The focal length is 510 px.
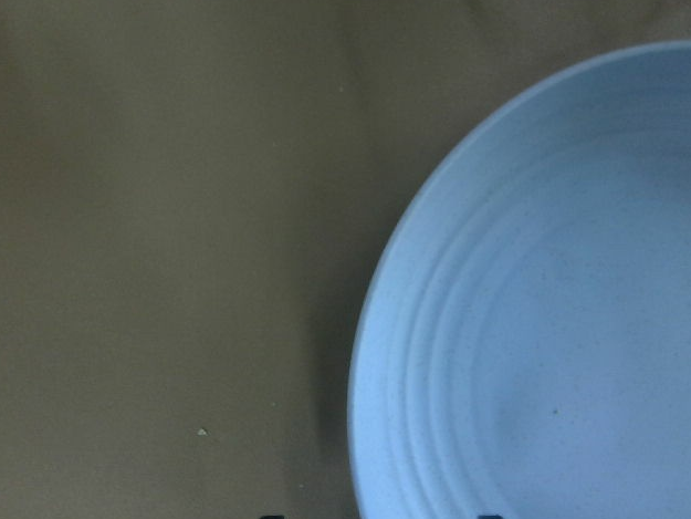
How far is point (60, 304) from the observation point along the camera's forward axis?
0.565ft

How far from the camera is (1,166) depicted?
170 millimetres

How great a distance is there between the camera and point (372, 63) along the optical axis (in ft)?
0.591

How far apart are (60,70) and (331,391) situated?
0.467 ft

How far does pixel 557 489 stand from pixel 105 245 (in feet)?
0.585

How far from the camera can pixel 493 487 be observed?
0.179 meters

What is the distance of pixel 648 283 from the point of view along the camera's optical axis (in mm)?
185

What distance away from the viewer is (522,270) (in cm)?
18.0

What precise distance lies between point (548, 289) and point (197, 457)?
13.5 centimetres

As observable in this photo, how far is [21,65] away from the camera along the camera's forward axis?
0.561ft

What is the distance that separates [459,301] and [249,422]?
0.274 ft

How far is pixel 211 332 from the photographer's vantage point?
0.176m

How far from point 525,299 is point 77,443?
0.161m

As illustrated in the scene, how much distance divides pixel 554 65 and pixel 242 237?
127 millimetres

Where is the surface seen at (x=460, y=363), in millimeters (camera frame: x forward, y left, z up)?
(178, -40, -36)

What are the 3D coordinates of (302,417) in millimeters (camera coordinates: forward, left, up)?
(179, 15, -55)

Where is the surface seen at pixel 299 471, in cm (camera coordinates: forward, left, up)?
(17.9, 1.6, -7.4)

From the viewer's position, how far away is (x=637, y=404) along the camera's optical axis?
184 millimetres
